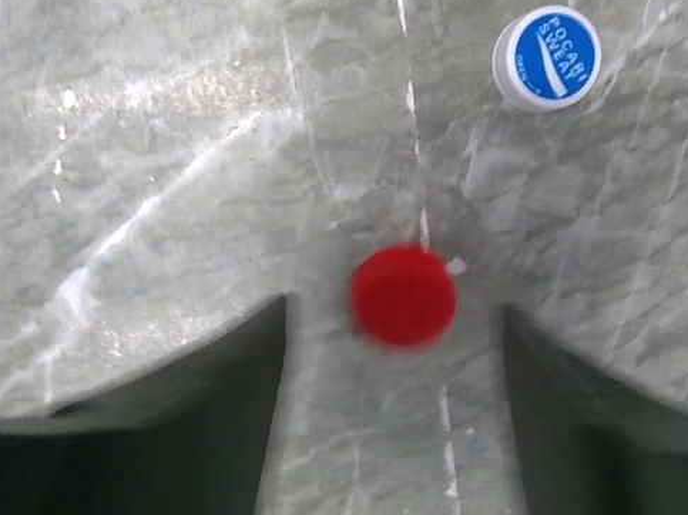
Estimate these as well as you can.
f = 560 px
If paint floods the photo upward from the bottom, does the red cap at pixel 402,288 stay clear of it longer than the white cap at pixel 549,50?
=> no
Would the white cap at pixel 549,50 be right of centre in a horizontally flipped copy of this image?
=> no
